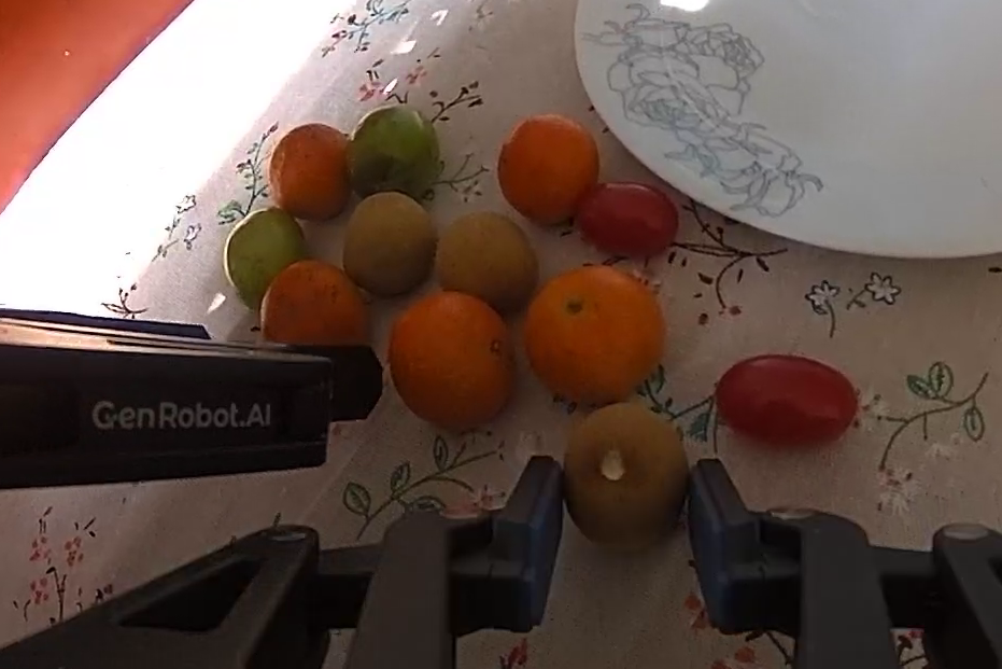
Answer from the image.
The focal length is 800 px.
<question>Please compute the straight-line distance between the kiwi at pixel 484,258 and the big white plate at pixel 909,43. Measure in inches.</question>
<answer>5.7 inches</answer>
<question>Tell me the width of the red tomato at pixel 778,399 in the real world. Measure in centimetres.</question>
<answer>2.0 centimetres</answer>
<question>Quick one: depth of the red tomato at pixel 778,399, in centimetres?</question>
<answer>16.9 centimetres</answer>
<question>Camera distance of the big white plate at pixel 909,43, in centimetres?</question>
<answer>23.0 centimetres</answer>
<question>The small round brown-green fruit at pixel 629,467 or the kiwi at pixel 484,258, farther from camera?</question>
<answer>The kiwi</answer>
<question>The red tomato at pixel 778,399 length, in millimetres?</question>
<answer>31 millimetres</answer>
